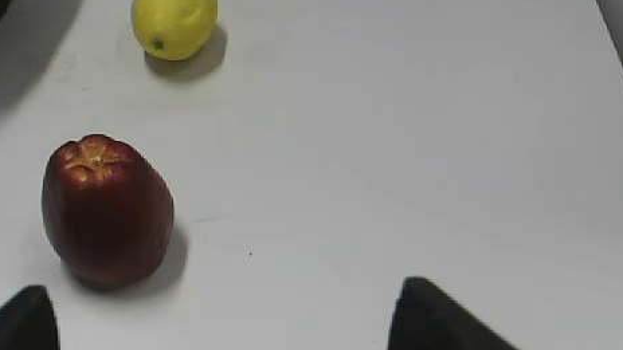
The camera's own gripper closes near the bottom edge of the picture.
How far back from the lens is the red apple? 0.334m
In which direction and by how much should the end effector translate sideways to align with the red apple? 0.059m left
